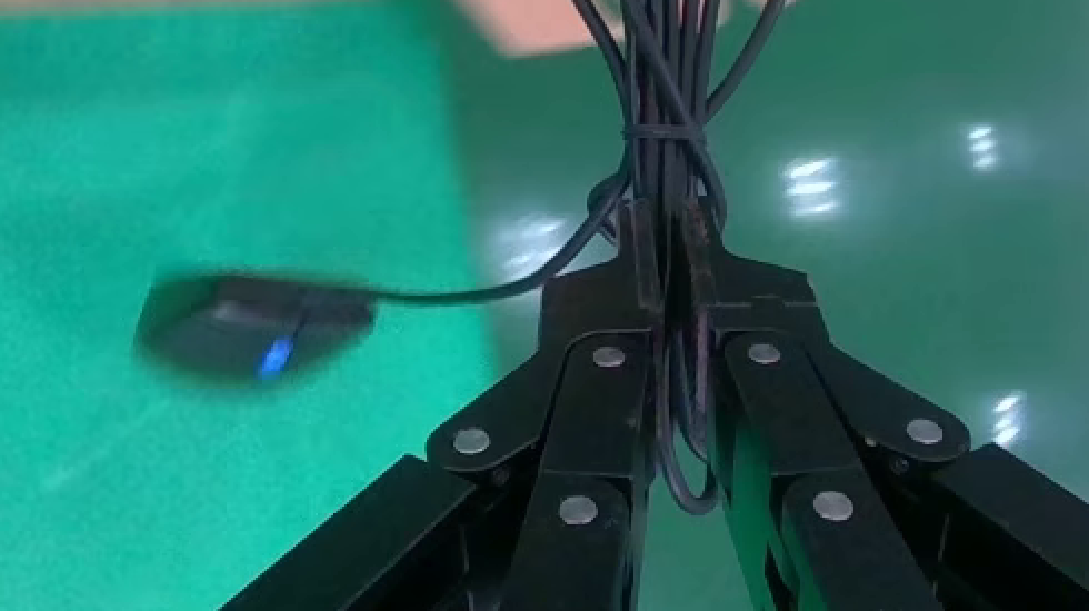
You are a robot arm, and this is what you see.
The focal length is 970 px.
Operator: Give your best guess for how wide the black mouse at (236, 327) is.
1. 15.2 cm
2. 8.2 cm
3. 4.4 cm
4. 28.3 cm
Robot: 3
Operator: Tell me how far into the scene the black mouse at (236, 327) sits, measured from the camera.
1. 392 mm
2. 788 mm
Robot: 1
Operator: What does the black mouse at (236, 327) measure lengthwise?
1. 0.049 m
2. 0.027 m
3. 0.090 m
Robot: 3
